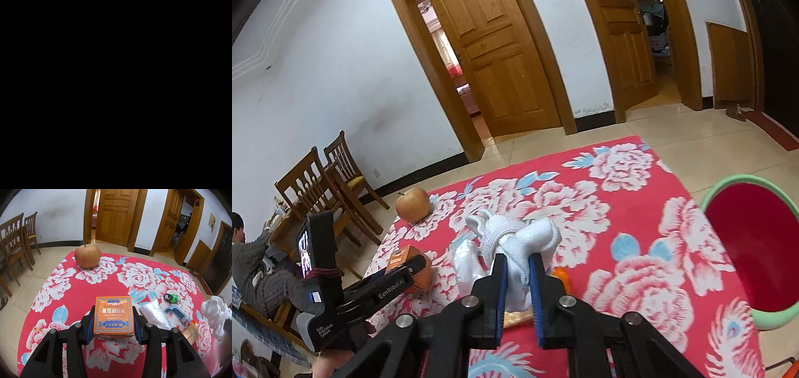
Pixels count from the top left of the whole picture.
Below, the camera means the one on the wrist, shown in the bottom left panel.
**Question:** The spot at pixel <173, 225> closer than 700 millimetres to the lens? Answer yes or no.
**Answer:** No

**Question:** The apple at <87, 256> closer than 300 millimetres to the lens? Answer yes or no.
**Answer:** Yes

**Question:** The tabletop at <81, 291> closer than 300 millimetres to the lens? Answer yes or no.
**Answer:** Yes

